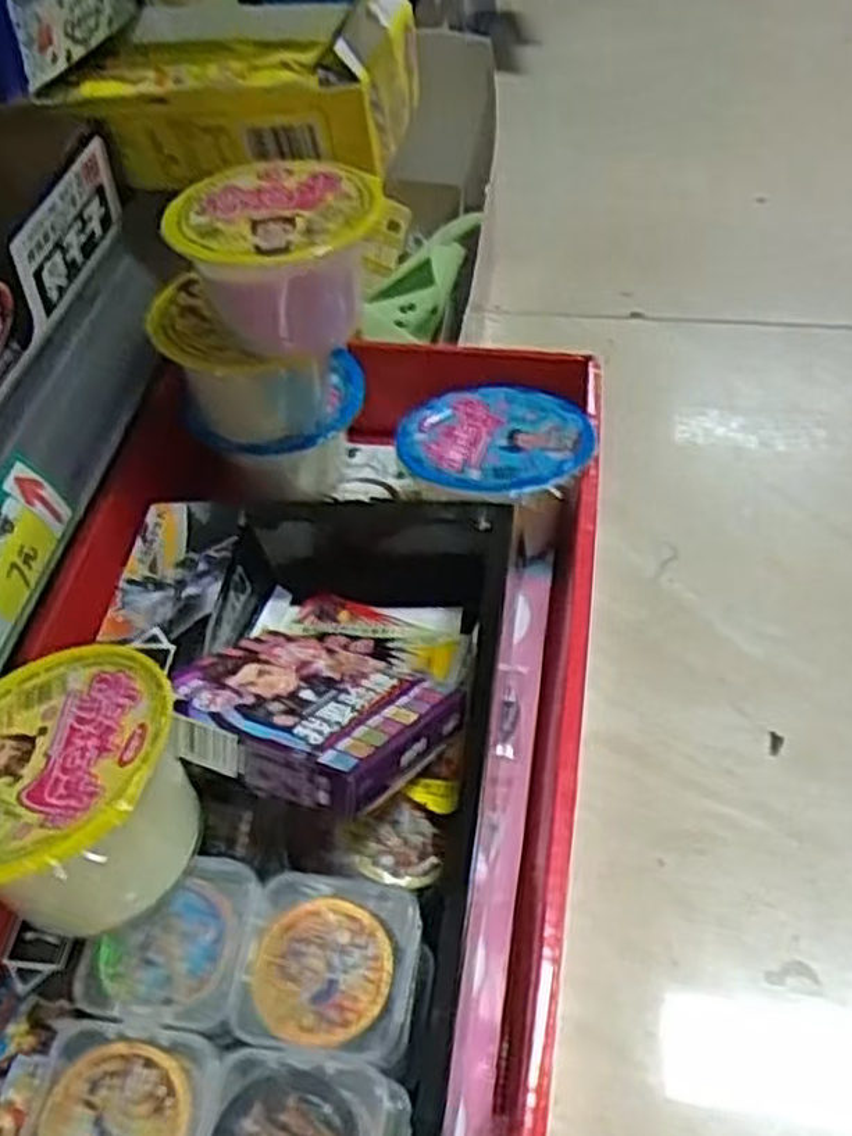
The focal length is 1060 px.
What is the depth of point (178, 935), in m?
0.35
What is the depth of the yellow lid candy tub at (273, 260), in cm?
47.4
